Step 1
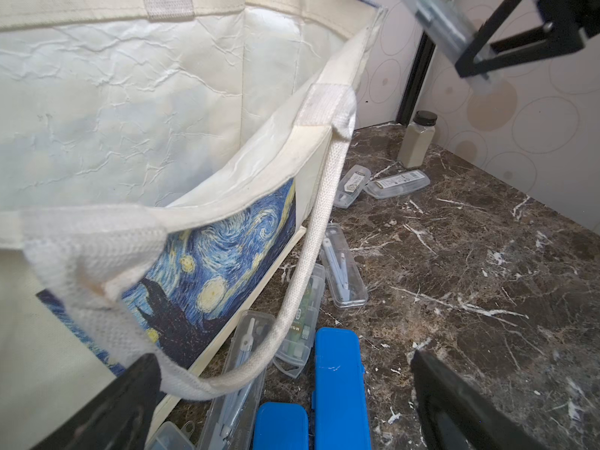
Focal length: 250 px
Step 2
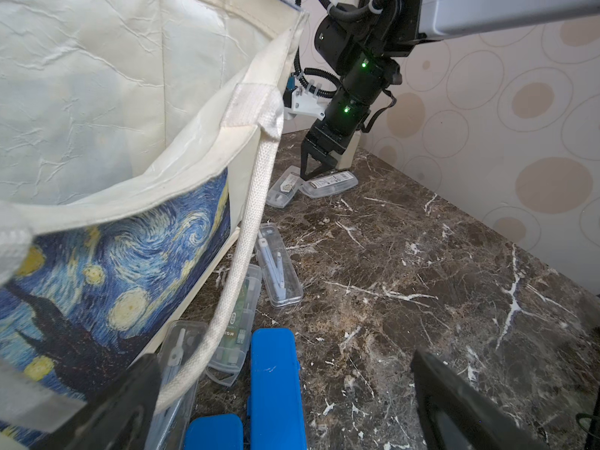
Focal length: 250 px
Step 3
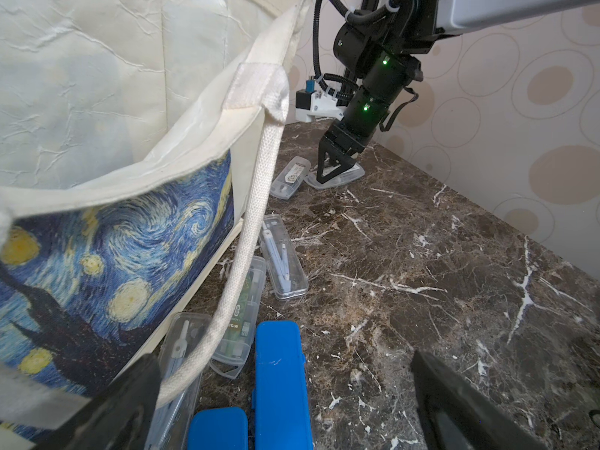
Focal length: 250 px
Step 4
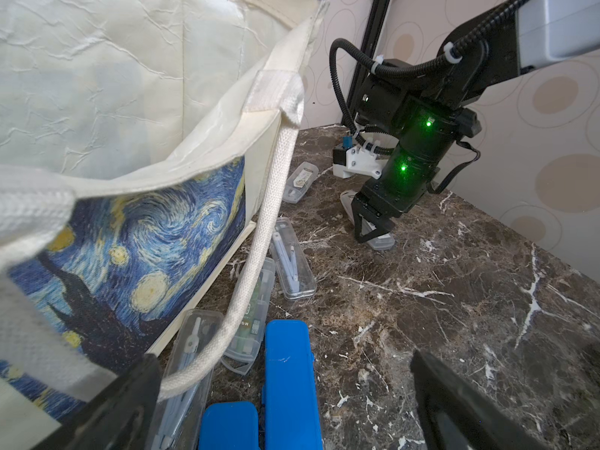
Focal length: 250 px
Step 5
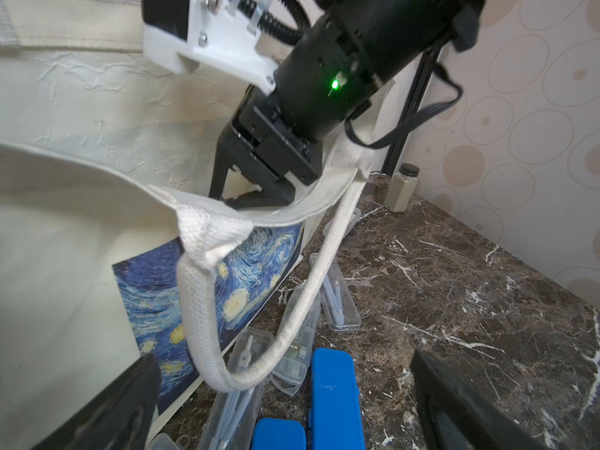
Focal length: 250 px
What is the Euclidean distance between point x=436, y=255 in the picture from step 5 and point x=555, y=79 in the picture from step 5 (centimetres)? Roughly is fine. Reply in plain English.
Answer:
Around 41 centimeters, point to point.
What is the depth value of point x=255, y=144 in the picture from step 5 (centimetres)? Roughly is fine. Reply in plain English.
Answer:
16 centimeters or so.
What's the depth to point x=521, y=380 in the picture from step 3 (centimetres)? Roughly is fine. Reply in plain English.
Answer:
Its depth is about 31 centimeters.
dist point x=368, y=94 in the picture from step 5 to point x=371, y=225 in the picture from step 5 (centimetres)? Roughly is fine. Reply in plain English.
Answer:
I get 44 centimeters.
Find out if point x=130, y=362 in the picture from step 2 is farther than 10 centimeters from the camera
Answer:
yes
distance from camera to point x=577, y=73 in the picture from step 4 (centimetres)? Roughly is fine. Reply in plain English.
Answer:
The camera is 46 centimeters from point x=577, y=73 in the picture from step 4.
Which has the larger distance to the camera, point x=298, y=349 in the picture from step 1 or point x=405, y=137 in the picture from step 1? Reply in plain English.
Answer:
Looks like point x=405, y=137 in the picture from step 1.
